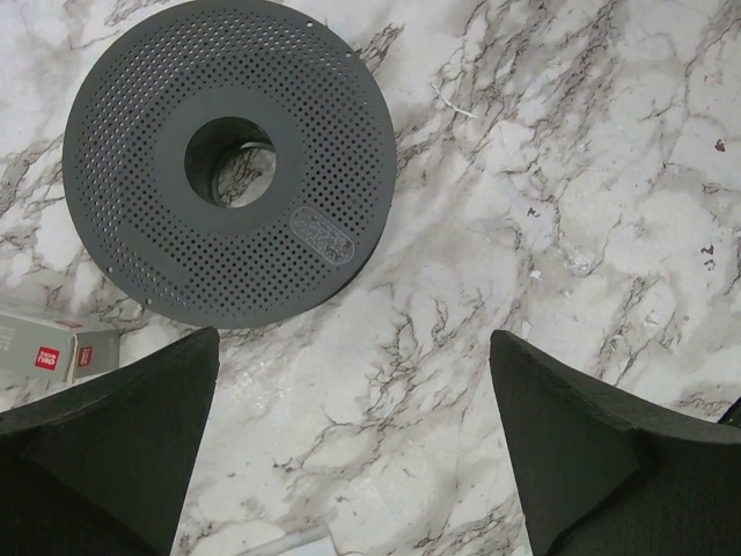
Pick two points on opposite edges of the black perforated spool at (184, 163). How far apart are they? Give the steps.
True size ≈ 19.8 cm
Opposite edges: (64, 163), (395, 163)
Apparent size = 395 − 64 = 331 px
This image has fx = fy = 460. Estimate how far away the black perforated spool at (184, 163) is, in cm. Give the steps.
Depth = focal length × true size ÷ apparent size = 460 × 19.8 ÷ 331 = 27.5 cm
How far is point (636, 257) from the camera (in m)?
0.34
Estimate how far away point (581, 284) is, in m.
0.34
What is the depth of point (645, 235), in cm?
33.9
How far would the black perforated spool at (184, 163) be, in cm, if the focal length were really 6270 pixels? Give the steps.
Depth = focal length × true size ÷ apparent size = 6270 × 19.8 ÷ 331 = 375.1 cm
